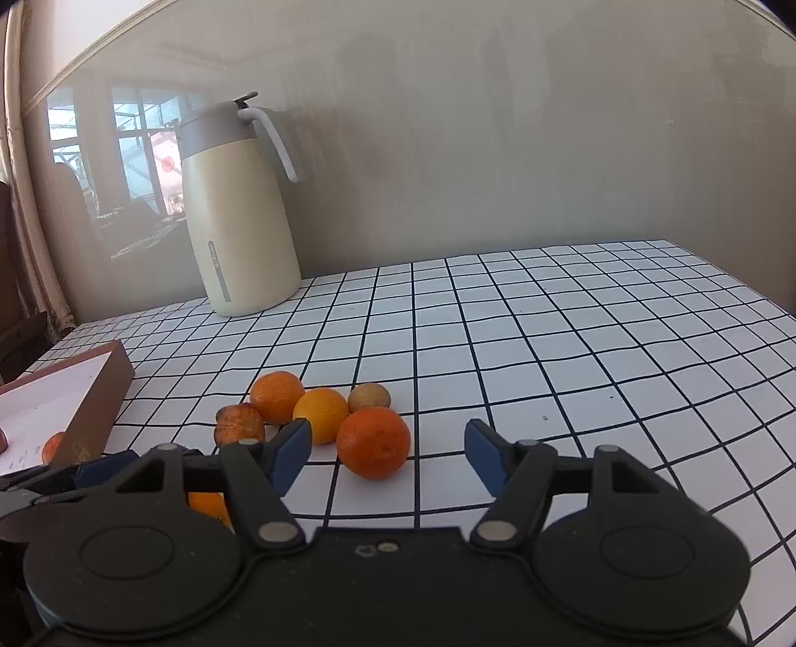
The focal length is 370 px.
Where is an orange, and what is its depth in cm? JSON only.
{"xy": [374, 436], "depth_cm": 18.4}
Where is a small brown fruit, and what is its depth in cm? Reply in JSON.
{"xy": [236, 423], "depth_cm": 21.4}
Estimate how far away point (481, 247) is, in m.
0.526
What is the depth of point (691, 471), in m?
0.145
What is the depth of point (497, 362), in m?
0.278
